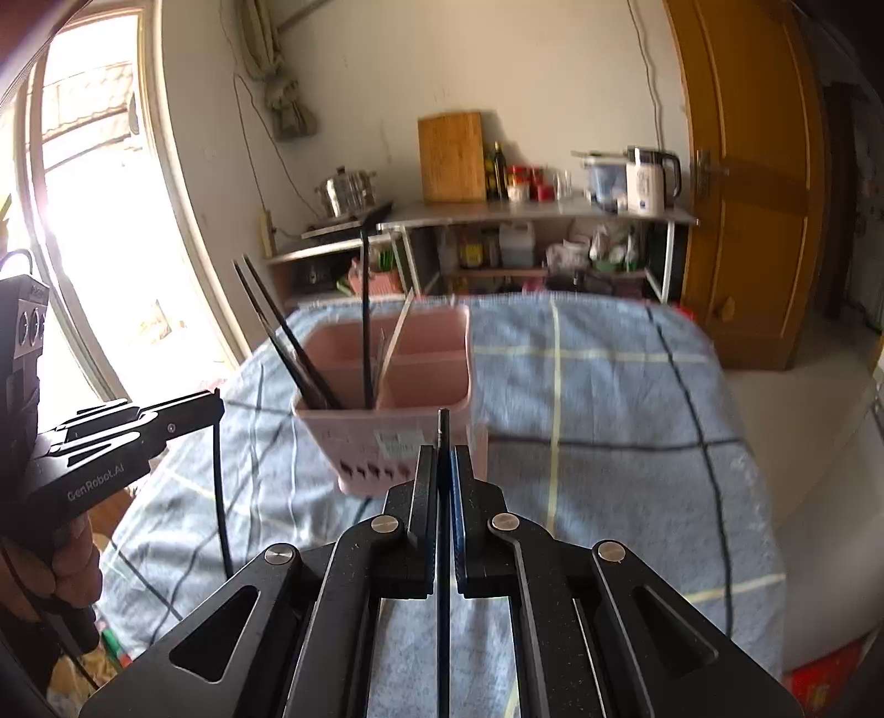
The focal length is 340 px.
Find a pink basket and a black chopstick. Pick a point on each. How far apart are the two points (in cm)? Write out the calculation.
Pink basket: pixel (373, 449), depth: about 27.1 cm
Black chopstick: pixel (311, 370), depth: about 28.1 cm
Offset across the image: about 8.7 cm
Depth offset = 28.1 - 27.1 = 1.0 cm
Total distance = sqrt(offset across the image^2 + depth offset^2) = sqrt(8.7^2 + 1.0^2) = 8.8 cm
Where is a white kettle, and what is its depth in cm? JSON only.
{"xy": [646, 173], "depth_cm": 82.4}
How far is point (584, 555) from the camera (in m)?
0.066
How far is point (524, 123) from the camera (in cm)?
119.0
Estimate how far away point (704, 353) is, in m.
0.372
